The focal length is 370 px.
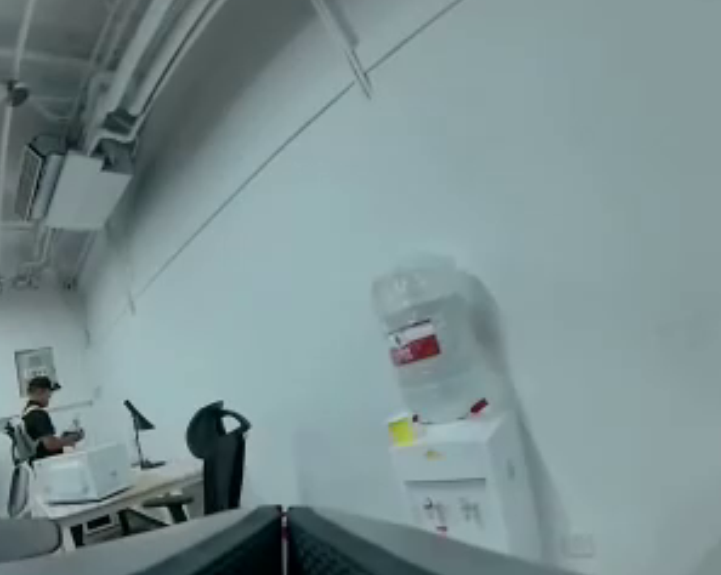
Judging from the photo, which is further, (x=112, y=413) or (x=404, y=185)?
(x=112, y=413)

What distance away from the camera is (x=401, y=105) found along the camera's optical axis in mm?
1285

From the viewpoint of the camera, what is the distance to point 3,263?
2.822m

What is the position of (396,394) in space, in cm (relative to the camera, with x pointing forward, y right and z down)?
(130.8, 13.8, 38.6)

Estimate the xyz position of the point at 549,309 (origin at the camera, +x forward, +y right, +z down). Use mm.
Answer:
(1019, 541, 54)

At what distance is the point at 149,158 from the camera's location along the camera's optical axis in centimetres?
248.5

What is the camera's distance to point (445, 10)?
116.9cm

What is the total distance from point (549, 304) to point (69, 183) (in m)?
2.831

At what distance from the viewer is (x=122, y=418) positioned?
2.980 meters

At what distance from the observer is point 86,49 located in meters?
1.790

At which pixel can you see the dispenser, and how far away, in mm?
[457, 479], 868 mm

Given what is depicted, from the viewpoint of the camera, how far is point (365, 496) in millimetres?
1382

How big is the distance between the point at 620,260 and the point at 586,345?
0.242m

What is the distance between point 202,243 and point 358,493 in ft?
5.228

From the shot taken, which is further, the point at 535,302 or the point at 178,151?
the point at 178,151

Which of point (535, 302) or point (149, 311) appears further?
point (149, 311)

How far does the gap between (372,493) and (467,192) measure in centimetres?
117.9

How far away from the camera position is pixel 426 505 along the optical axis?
932 mm
